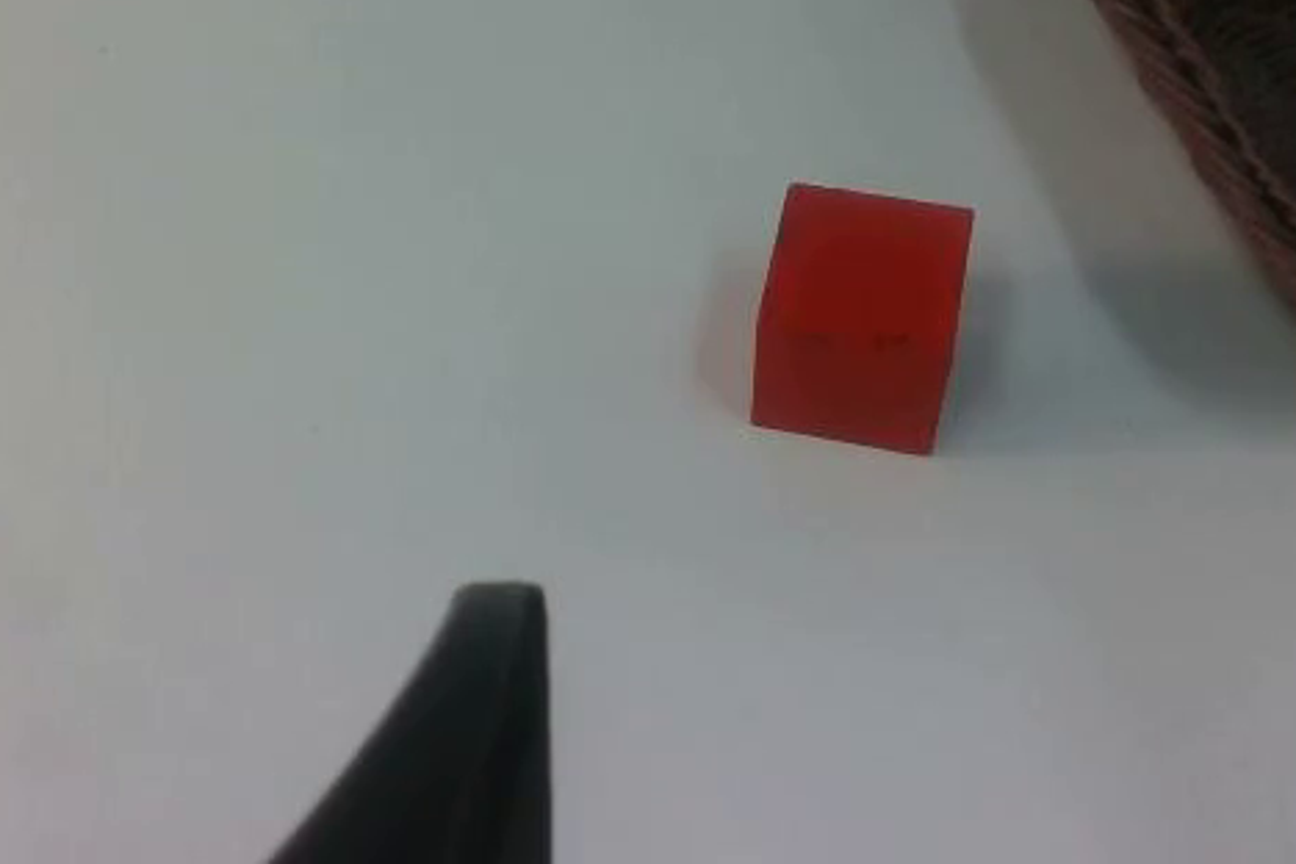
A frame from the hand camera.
width check, the red cube vs 10 centimetres: is it wider -> No
